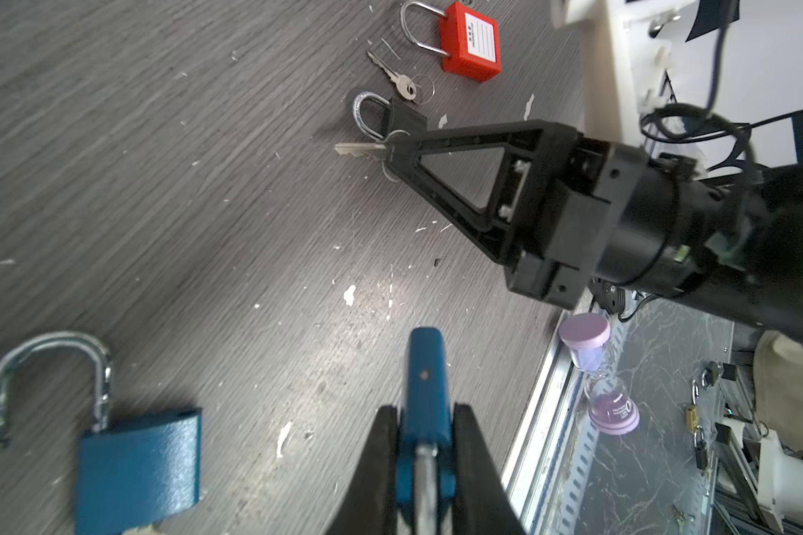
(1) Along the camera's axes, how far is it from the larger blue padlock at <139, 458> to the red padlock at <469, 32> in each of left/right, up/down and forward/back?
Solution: 6 in right / 9 in up / 4 in forward
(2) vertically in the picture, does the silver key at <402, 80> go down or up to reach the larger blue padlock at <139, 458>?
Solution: Down
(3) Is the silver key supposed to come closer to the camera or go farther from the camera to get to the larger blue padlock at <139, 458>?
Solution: Closer
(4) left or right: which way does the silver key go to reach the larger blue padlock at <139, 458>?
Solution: Left
